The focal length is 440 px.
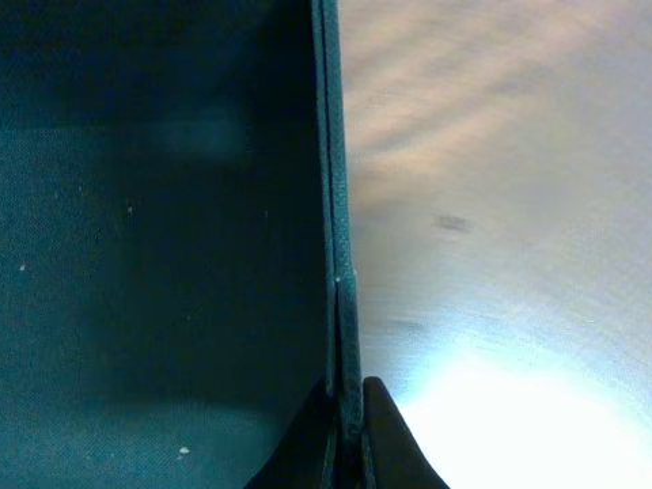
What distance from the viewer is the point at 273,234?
143 mm

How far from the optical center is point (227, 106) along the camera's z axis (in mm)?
146

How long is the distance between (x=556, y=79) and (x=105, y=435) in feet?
0.641

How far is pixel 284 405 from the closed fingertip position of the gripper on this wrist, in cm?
5.2

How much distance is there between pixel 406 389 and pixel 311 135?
0.089 m

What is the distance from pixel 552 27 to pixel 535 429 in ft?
0.466

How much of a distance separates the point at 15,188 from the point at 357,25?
0.423ft

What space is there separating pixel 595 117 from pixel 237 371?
0.152m

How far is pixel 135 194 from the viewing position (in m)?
0.147

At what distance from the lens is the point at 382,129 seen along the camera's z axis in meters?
0.153

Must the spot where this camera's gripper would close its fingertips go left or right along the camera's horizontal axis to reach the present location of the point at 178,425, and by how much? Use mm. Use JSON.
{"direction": "left", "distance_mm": 50}

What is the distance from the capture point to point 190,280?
144 millimetres

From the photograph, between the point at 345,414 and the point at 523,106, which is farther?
the point at 523,106

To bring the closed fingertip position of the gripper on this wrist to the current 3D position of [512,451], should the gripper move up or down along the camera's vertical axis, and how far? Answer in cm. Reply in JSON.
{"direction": "down", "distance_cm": 3.5}

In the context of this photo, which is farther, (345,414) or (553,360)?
(553,360)

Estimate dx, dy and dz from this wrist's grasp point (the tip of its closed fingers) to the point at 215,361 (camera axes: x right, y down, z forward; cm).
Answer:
(-3.9, 0.4, 4.7)

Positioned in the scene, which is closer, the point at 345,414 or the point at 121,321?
the point at 345,414

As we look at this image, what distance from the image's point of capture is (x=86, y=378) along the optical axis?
145mm

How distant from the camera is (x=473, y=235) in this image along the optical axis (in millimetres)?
149

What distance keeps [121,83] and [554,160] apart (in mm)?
148

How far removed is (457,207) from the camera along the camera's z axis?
150mm

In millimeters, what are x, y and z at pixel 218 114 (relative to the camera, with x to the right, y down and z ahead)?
(-35, -43, 147)

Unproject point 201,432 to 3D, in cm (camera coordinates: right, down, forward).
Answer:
(-3.9, 6.0, 14.1)

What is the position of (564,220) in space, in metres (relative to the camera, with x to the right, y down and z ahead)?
(0.083, -0.008, 0.149)

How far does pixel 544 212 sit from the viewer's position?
15.0 cm
